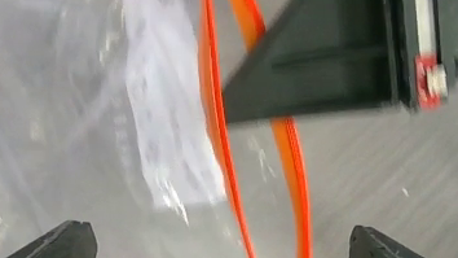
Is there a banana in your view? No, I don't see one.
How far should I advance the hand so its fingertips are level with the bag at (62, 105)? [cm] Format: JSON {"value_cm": 22.9}
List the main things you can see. Clear plastic bag with orange strips, white material, black object with a red part, dark gripper tips, grey surface
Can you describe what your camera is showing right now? A clear plastic bag with an orange zip-style strip lies across a greyish surface, with something white showing in or through it. A black object with a red and white part is at the upper right. Dark tips, probably from the gripper, show at the two lower corners, and the picture is rather blurry.
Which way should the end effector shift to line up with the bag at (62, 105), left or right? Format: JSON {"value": "left"}
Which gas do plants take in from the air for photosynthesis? Carbon dioxide
